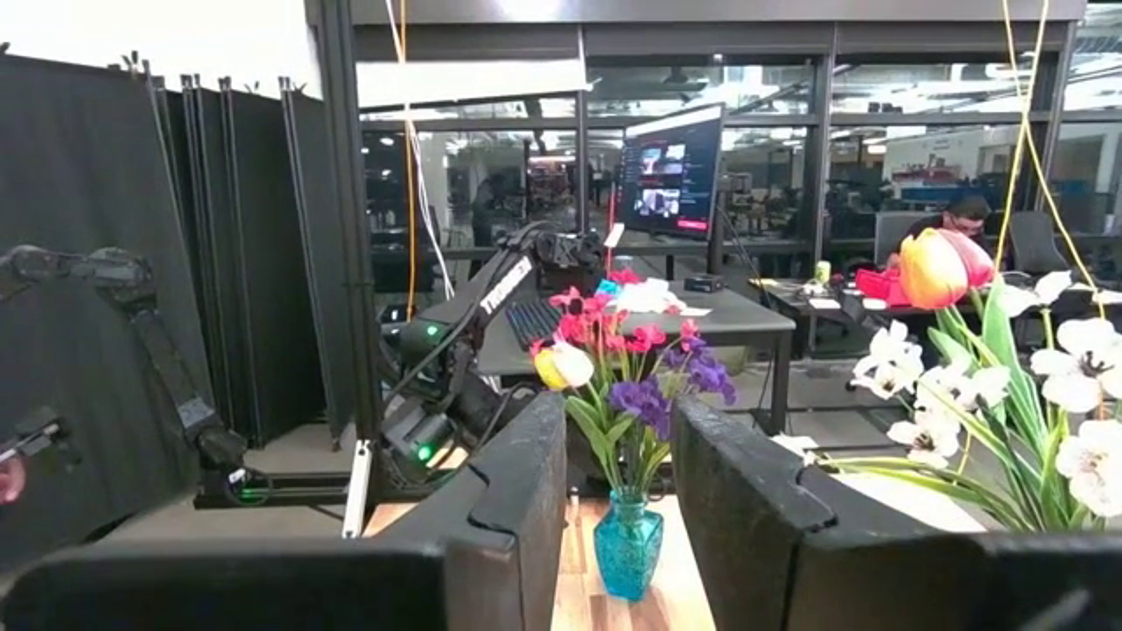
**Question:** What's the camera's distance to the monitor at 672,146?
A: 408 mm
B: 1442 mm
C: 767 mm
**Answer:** B

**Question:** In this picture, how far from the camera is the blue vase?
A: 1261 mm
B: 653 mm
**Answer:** B

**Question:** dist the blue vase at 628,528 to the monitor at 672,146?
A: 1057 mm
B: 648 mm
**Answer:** A

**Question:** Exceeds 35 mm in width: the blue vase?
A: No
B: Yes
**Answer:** B

